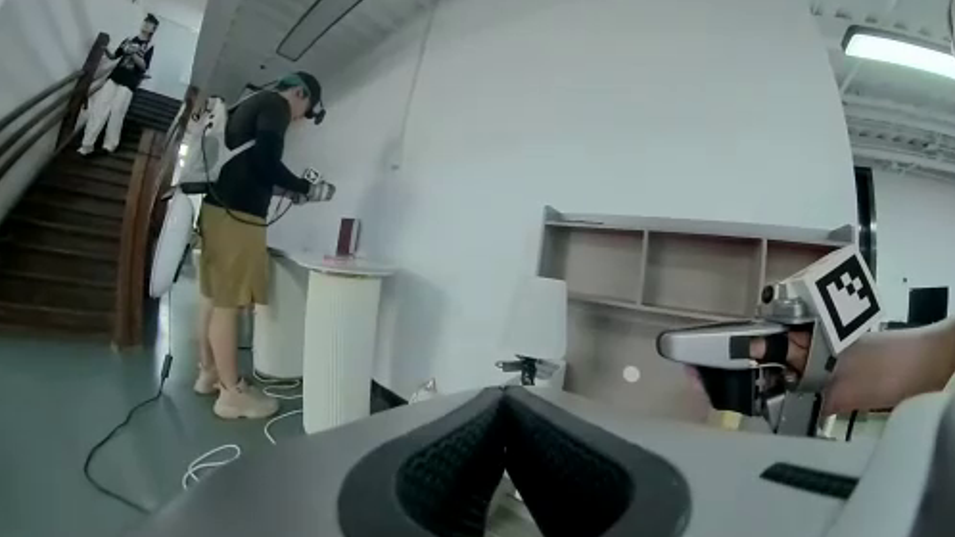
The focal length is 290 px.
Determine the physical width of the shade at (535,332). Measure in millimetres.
About 138mm
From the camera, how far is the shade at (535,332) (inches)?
About 24.7in
